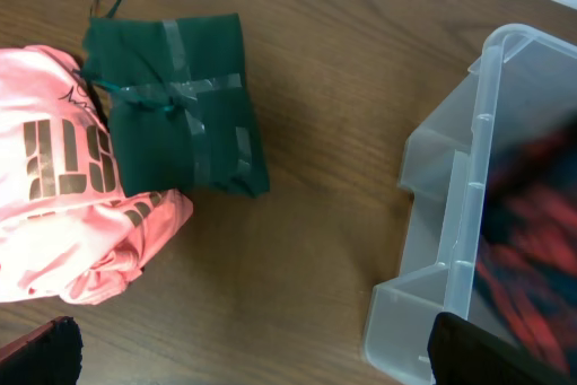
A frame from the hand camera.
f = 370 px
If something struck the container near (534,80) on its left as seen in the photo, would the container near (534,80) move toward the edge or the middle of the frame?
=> the edge
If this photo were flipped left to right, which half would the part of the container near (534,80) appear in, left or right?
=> left
